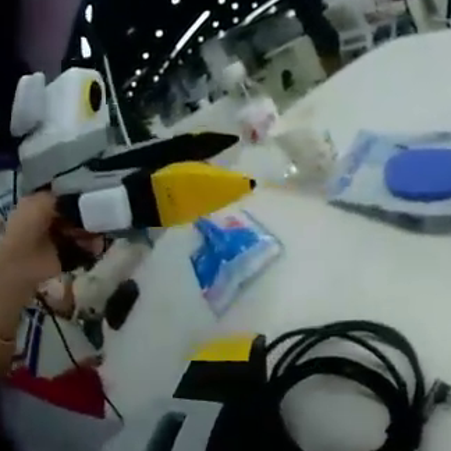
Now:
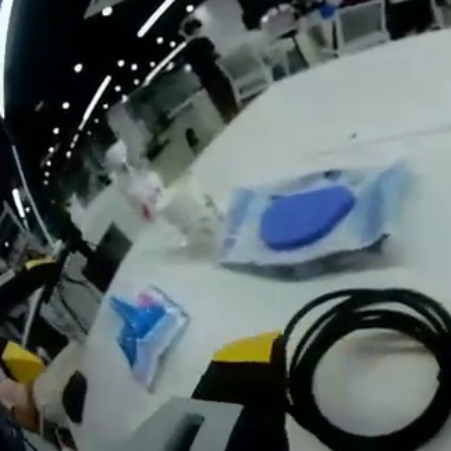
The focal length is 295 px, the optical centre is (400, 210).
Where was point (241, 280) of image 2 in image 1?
[354, 221]
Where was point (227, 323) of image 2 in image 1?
[331, 262]
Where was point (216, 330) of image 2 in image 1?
[316, 267]
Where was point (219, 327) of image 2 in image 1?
[320, 265]
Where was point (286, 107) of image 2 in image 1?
[406, 64]
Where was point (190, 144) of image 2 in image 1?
[284, 84]
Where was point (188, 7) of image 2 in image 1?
out of view
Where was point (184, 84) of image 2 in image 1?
[286, 28]
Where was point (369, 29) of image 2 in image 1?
out of view
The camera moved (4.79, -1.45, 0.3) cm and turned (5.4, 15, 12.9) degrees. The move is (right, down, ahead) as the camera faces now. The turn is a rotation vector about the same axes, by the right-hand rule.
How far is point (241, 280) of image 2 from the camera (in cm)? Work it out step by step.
Match in image 1: (354, 221)
Lens distortion: too large to triangulate
Depth by eye: about 25.0 cm
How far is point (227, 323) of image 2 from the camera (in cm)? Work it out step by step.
Match in image 1: (331, 262)
Lens distortion: too large to triangulate
Depth by eye: about 21.6 cm
